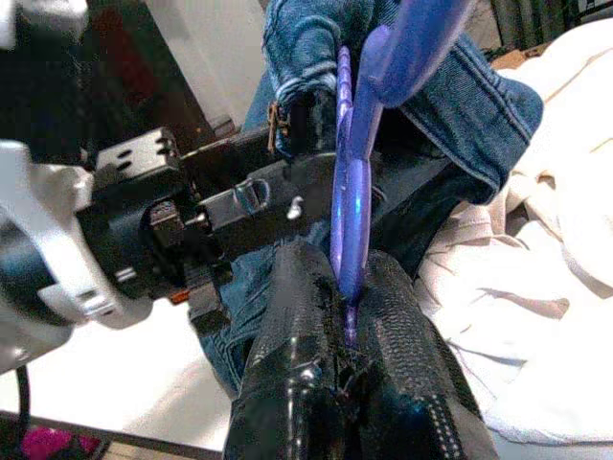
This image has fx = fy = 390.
* **how much farther the spot at (520, 400) is than the spot at (66, 91):** 0.061m
* **depth to the spot at (326, 50):** 0.130m
* **measured depth of the spot at (463, 126):** 0.168m
* **the spot at (418, 267) depth (from camera):** 0.268m
* **the spot at (47, 177) z distance from camera:** 0.108m
* **the spot at (16, 268) distance from viewpoint:** 0.115m
